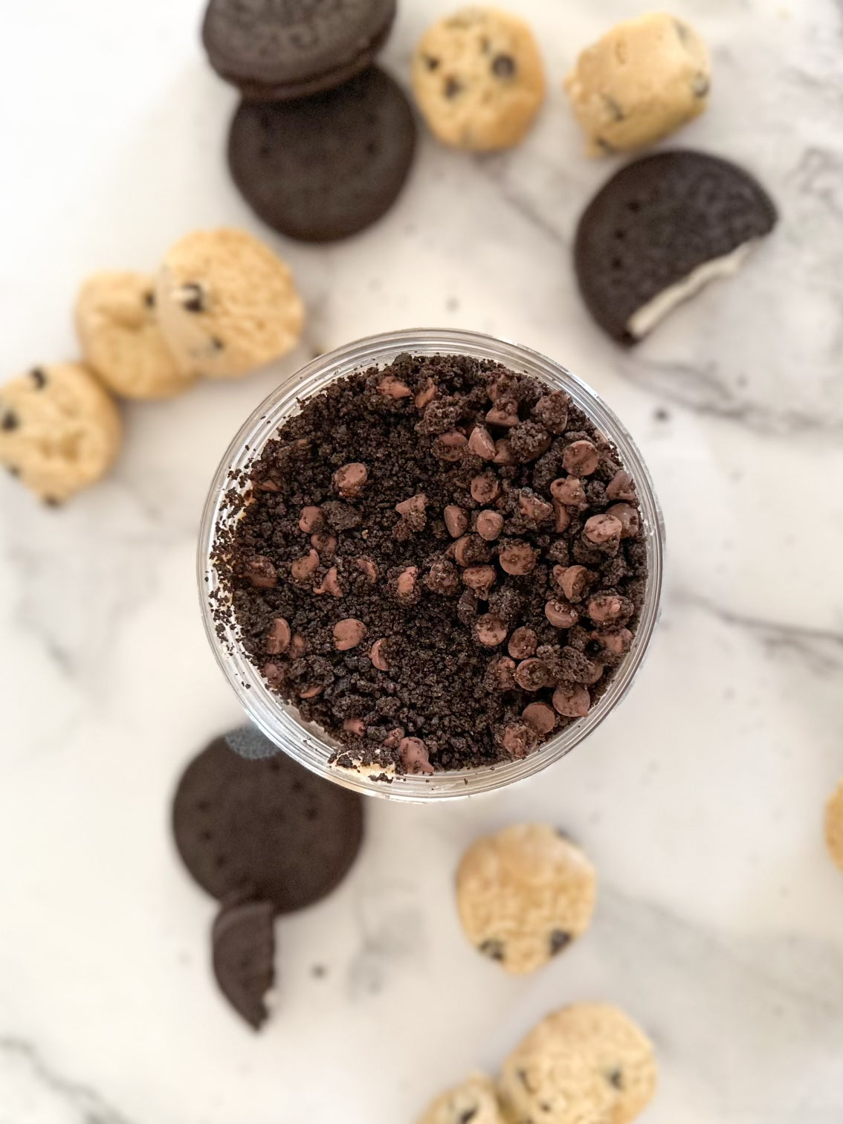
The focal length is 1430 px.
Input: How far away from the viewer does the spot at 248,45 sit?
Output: 306 mm.
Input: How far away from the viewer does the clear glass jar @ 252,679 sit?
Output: 292 mm.
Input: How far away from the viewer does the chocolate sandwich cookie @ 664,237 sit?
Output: 312 mm.
